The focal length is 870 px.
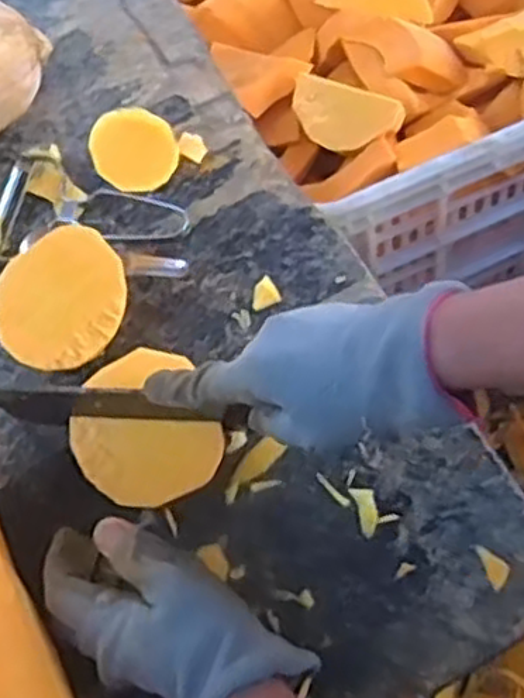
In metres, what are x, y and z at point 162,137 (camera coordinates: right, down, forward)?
(-0.074, -0.160, 0.652)

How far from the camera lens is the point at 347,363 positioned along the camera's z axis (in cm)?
40.3

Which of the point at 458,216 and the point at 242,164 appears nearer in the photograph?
the point at 242,164

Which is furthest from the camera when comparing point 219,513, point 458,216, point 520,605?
point 458,216

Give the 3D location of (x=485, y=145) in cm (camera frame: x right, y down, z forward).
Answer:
(17.2, -15.7, 65.6)

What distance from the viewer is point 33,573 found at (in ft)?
1.711

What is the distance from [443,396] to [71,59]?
0.495m

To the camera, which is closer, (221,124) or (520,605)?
(520,605)

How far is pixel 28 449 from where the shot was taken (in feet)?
1.872

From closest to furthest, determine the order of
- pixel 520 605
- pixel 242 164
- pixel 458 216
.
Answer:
pixel 520 605
pixel 242 164
pixel 458 216

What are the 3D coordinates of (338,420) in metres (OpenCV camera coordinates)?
(0.037, 0.034, 0.419)

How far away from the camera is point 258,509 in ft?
1.744

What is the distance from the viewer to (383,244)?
2.440 ft

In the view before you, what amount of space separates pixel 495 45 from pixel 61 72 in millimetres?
360

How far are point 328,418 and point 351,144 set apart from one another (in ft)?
1.087

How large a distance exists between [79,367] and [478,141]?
13.42 inches

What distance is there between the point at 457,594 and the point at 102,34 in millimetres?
536

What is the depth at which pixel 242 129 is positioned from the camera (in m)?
0.671

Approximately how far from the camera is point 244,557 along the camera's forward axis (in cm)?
52.0

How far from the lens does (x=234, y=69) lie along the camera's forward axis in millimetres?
740

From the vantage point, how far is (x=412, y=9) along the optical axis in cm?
71.6

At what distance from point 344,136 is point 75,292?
25.4 cm

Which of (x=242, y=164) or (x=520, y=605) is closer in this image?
(x=520, y=605)
